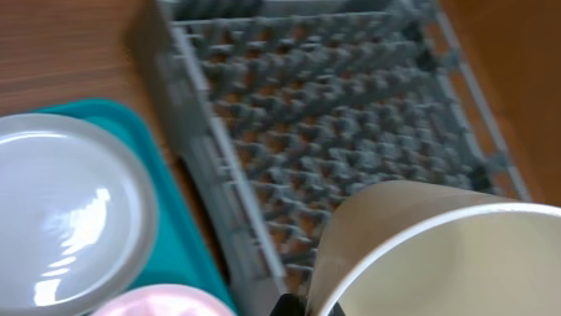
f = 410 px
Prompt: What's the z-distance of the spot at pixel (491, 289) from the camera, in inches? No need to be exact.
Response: From where the picture was taken, the spot at pixel (491, 289) is about 5 in away.

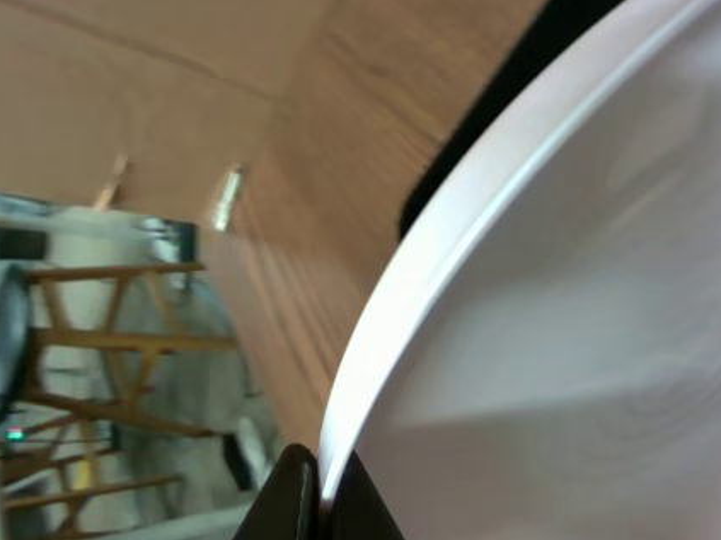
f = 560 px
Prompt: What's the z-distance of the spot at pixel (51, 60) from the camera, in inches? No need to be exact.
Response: From where the picture was taken, the spot at pixel (51, 60) is about 15 in away.

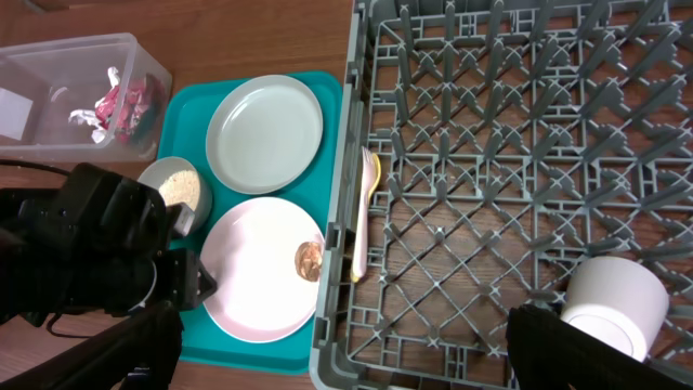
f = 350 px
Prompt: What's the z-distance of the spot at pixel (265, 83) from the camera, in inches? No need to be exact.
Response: From where the picture was taken, the spot at pixel (265, 83) is about 21 in away.

